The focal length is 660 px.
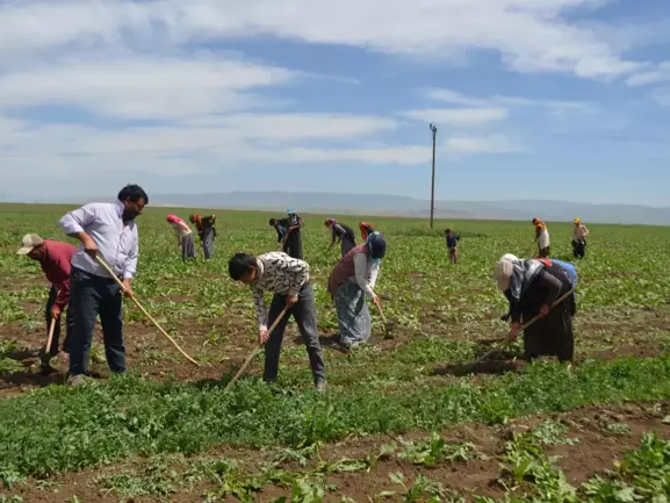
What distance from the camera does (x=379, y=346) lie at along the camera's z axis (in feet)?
31.3

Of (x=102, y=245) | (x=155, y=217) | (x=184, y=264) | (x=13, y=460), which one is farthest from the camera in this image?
(x=155, y=217)

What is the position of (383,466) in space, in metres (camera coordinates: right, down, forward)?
(0.36, 1.58, 4.89)

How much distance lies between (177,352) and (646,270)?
56.9 feet

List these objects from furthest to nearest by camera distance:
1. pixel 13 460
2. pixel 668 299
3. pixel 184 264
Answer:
pixel 184 264, pixel 668 299, pixel 13 460

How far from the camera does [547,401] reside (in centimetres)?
624

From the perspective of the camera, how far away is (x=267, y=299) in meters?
11.5

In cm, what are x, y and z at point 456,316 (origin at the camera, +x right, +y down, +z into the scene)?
(222, 119, 1212)

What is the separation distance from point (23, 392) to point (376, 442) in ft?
13.2

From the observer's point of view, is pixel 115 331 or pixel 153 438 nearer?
pixel 153 438

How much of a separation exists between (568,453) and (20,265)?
17.1 metres

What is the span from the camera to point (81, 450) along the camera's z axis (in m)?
4.94

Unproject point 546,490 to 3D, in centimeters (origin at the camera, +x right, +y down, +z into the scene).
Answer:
(141, 160, 443)

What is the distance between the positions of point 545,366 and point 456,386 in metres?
1.35

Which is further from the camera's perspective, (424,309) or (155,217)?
(155,217)

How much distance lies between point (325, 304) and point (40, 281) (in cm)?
765

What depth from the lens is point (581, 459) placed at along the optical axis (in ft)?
16.4

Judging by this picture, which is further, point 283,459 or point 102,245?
point 102,245

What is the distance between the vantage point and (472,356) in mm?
8928

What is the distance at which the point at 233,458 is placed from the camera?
16.6 ft

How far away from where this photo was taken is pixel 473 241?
38.1 meters

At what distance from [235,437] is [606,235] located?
5443 centimetres

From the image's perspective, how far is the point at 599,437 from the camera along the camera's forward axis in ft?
18.0
